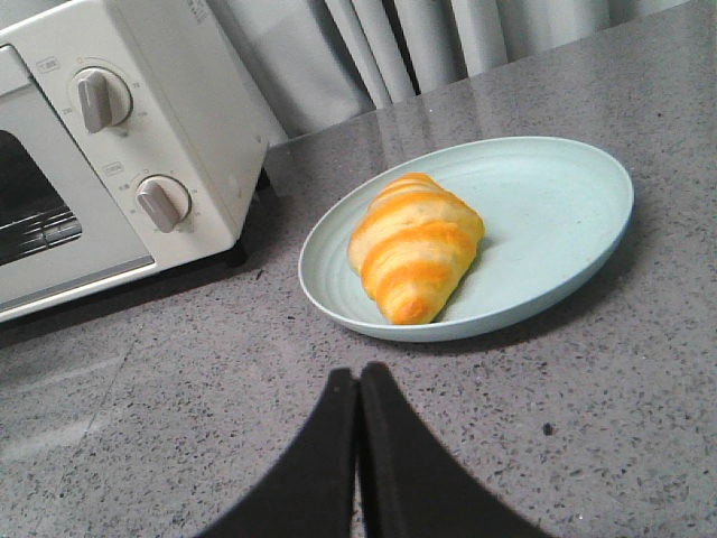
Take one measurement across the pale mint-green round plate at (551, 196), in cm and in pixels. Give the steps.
Real span ~ 18.9 cm
Edge pixels: (301, 285), (632, 195)
Span in pixels = sqrt((632 - 301)**2 + (285 - 195)**2) = 343 px
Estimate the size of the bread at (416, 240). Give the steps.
Real span ~ 7.5 cm
Edge pixels: (376, 301), (448, 192)
Span in pixels = sqrt((448 - 376)**2 + (301 - 192)**2) = 131 px
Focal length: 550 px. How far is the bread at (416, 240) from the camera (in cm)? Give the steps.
Distance = focal length * real span / span in pixels = 550 * 7.5 / 131 = 31.5 cm
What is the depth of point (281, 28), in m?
0.617
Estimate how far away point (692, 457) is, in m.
0.192
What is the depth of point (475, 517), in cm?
6.3
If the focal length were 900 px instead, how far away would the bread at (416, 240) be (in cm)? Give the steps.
Distance = focal length * real span / span in pixels = 900 * 7.5 / 131 = 51.5 cm
